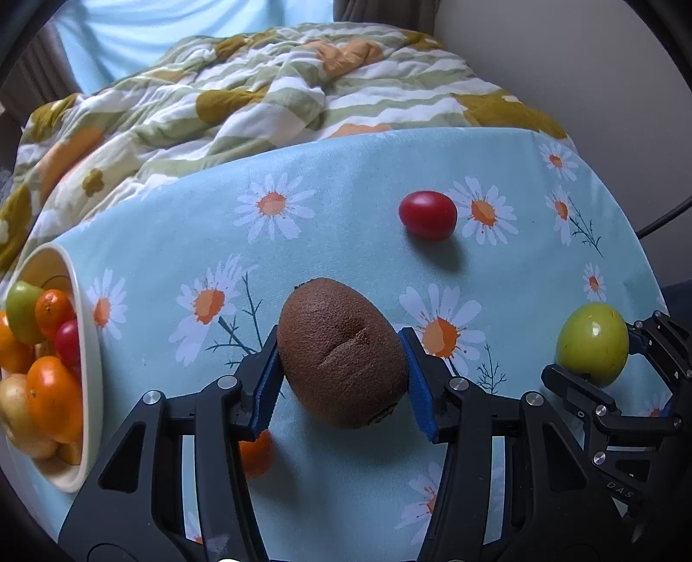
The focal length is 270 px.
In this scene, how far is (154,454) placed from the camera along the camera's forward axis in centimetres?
4.1

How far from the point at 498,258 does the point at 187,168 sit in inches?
19.33

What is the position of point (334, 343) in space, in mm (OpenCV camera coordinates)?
(-3, 28, 92)

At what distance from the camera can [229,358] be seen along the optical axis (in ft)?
0.422

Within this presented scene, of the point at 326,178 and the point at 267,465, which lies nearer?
the point at 267,465

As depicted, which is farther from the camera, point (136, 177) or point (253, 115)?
point (136, 177)

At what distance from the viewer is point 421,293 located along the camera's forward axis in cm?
14.7

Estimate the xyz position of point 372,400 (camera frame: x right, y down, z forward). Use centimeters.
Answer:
(1.0, 4.9, 8.7)

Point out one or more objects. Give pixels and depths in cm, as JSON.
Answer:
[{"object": "counter", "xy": [346, 225], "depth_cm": 16.2}, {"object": "brown kiwi", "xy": [341, 352], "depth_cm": 9.0}]

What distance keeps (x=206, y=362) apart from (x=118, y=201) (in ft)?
1.549

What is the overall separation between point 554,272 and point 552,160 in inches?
5.68

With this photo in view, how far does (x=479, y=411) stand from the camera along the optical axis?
0.204ft

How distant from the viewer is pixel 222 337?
0.133 meters

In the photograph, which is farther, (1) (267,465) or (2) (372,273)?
(2) (372,273)

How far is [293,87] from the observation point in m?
0.414

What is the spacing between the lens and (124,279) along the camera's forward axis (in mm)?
142

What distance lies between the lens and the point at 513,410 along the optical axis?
0.064 metres

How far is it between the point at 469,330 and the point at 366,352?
8.0 cm
